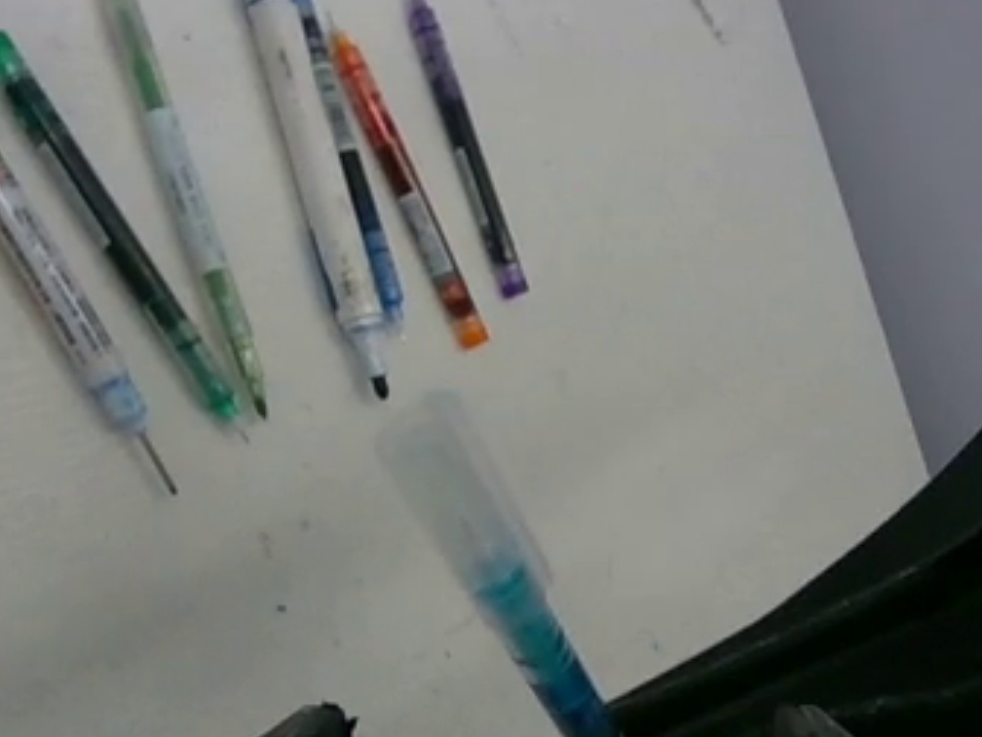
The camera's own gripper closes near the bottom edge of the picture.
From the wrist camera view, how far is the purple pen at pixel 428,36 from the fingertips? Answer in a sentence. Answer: The gap between the jaw tips and the purple pen at pixel 428,36 is about 13.7 inches.
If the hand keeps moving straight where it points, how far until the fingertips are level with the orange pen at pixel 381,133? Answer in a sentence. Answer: Measured along the approach axis, the fingertips are short of the orange pen at pixel 381,133 by 11.1 inches.
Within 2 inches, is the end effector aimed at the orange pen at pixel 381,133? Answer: No.
